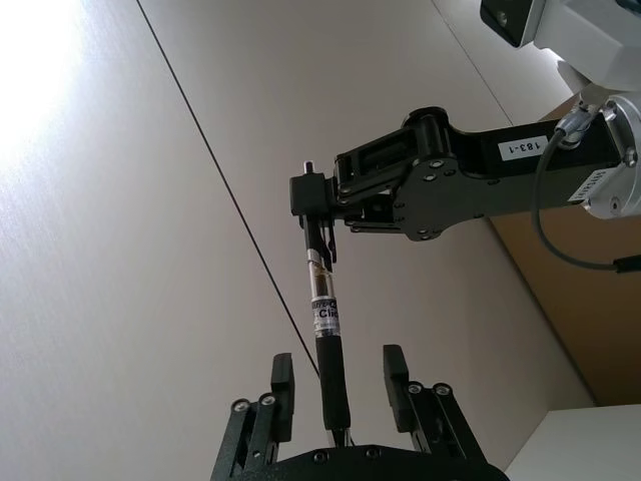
* **range to the pen:** 17.6cm
* **the surface at (353, 328) depth from viewpoint:** 62.3cm
